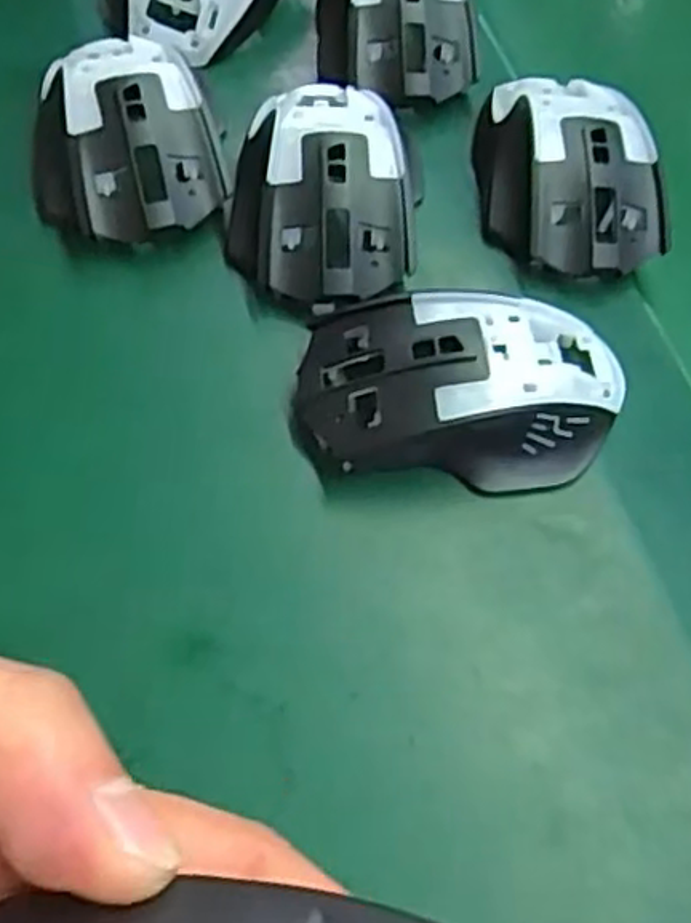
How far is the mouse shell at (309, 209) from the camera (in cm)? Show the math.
Opposite edges: (313, 83), (313, 309)
Real size ≈ 8.9 cm
Apparent size = 309 - 83 = 226 px
Focal length ≈ 980 px
Depth = focal length · real size / apparent size = 980 · 8.9 / 226 = 38.6 cm
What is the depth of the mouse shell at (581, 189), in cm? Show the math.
Opposite edges: (574, 79), (574, 278)
Real size ≈ 8.4 cm
Apparent size = 278 - 79 = 199 px
Depth = focal length · real size / apparent size = 980 · 8.4 / 199 = 41.4 cm
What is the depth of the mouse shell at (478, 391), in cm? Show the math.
Opposite edges: (297, 372), (622, 409)
Real size ≈ 11.5 cm
Apparent size = √((622 - 297)² + (409 - 372)²) = 327 px
Depth = focal length · real size / apparent size = 980 · 11.5 / 327 = 34.5 cm
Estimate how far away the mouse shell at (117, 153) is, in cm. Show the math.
Opposite edges: (131, 37), (129, 245)
Real size ≈ 8.5 cm
Apparent size = √((131 - 129)² + (245 - 37)²) = 208 px
Depth = focal length · real size / apparent size = 980 · 8.5 / 208 = 40.0 cm
